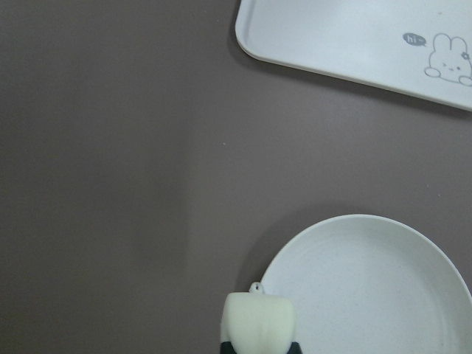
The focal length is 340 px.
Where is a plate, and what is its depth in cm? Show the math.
Location: (371, 287)
Edges: (262, 284), (464, 284)
Size in pixels = 464 - 262 = 202 px
Actual size ~ 17.7 cm
Depth = focal length * actual size / size in pixels = 340 * 17.7 / 202 = 29.8 cm
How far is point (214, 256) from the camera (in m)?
0.31
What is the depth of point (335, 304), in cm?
30.5
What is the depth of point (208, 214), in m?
0.32
